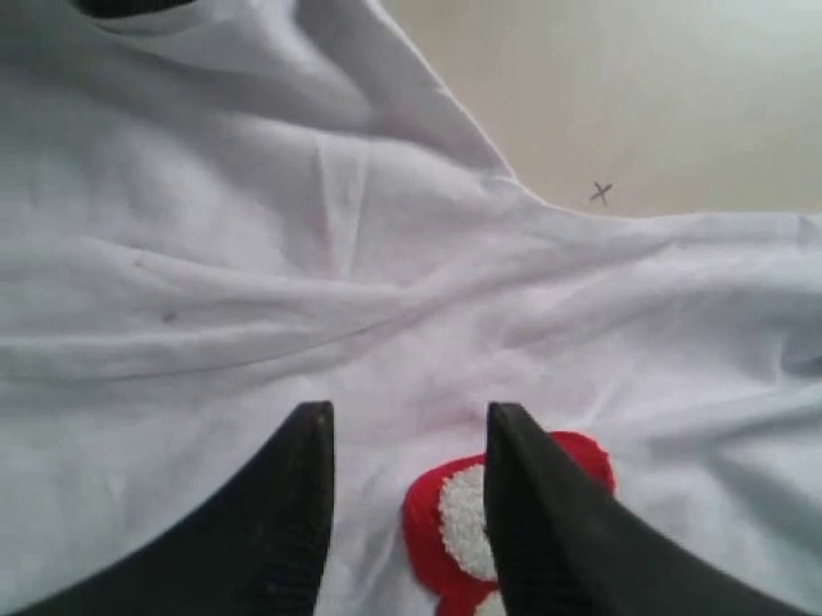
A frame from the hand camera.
With respect to the gripper tips, the lateral displacement of the T-shirt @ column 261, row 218 is 5 centimeters to the left.
In the pointing direction, the distance still to close between the jaws and the T-shirt is 10 centimeters.
